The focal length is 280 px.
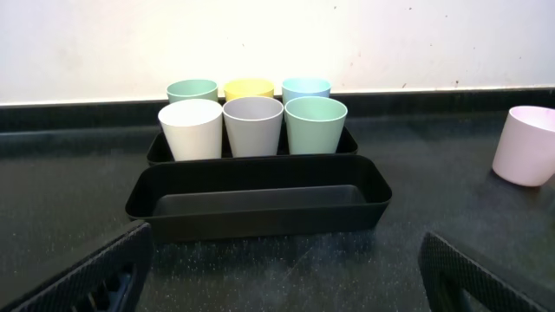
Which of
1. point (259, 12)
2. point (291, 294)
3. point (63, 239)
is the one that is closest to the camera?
point (291, 294)

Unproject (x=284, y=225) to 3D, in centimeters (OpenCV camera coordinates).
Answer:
(1.3, 7.1, 28.8)

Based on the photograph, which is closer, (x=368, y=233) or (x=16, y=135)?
(x=368, y=233)

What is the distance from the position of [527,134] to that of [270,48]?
15.44 inches

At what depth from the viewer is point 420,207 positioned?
33.5 centimetres

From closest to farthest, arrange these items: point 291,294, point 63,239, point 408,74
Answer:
1. point 291,294
2. point 63,239
3. point 408,74

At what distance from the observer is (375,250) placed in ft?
0.933

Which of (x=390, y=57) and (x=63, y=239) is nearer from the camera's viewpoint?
(x=63, y=239)

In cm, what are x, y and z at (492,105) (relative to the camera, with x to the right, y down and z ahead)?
(45.4, -10.6, 57.2)

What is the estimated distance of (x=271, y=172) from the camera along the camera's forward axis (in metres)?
0.351

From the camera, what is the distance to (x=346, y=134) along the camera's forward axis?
1.370ft

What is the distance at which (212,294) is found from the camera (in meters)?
0.243

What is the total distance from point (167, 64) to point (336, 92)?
0.321 meters

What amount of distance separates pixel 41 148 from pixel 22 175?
7.8cm

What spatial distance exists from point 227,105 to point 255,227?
0.576 ft

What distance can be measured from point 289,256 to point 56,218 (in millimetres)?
269

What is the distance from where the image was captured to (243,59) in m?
0.508

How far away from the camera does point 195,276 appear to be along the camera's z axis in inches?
10.16

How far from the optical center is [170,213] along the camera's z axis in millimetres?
327

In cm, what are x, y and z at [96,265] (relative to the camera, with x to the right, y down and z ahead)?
(-4.5, 2.8, 7.1)

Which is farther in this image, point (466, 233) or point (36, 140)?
point (36, 140)

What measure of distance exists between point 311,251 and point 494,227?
0.209 meters

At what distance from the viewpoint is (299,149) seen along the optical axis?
14.54 inches
